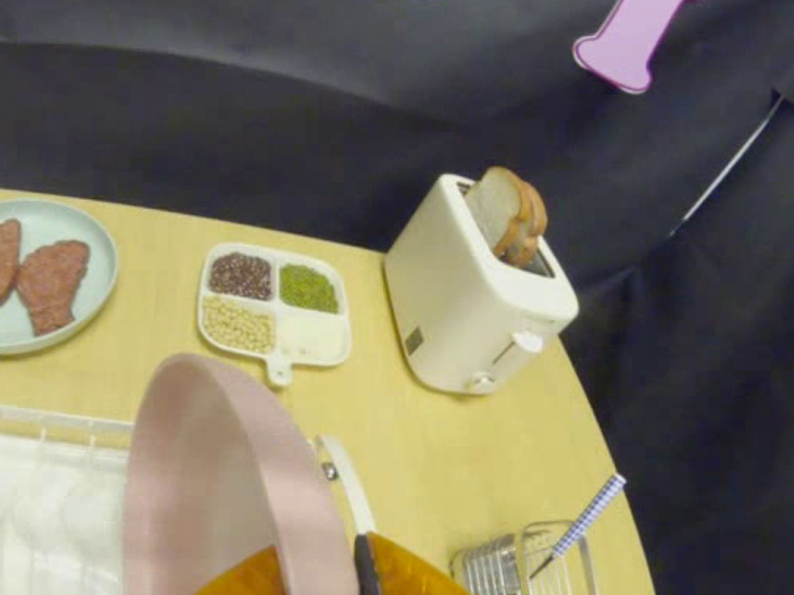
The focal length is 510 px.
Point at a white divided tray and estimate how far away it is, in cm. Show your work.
Location: (275, 308)
Edge pixels: (196, 306), (349, 326)
Apparent size = sqrt((349 - 196)^2 + (326 - 306)^2) = 154 px
Physical size ≈ 16.5 cm
Depth = focal length * physical size / apparent size = 510 * 16.5 / 154 = 54.6 cm
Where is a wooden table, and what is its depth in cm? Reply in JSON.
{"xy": [446, 457], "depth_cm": 49.5}
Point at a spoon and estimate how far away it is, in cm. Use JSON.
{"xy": [582, 523], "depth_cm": 33.2}
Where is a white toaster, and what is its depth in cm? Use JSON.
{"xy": [471, 308], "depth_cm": 45.8}
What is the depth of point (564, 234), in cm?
84.3
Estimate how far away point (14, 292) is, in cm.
42.6
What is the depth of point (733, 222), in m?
0.705
